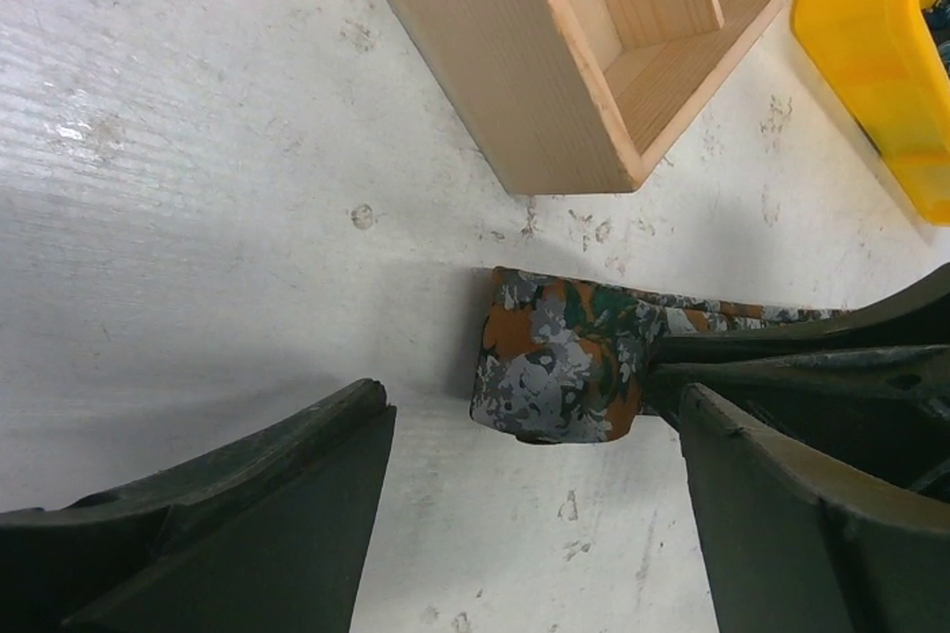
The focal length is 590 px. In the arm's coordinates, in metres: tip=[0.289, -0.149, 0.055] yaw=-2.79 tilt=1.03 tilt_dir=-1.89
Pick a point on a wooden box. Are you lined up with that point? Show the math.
Wooden box: pixel (581, 76)
Where the gripper would land if lowered vertically: (429, 365)
Error right in the picture ≈ 0.007 m
Error up in the picture ≈ 0.077 m
Picture right, in the arm's axes = (cos(yaw), sin(yaw)) = (cos(-2.79), sin(-2.79)) = (-0.939, -0.344)
Picture up, in the arm's axes = (-sin(yaw), cos(yaw)) = (0.344, -0.939)
Move = error right × picture right + error up × picture up = 0.007 × (-0.939, -0.344) + 0.077 × (0.344, -0.939) = (0.020, -0.075) m
New position = tip + move = (0.289, -0.149) + (0.020, -0.075) = (0.309, -0.224) m
Length of the move = √(0.020² + (-0.075)²) = 0.078 m
Lined up (within 0.02 m)? 0.078 ≥ 0.02, so no
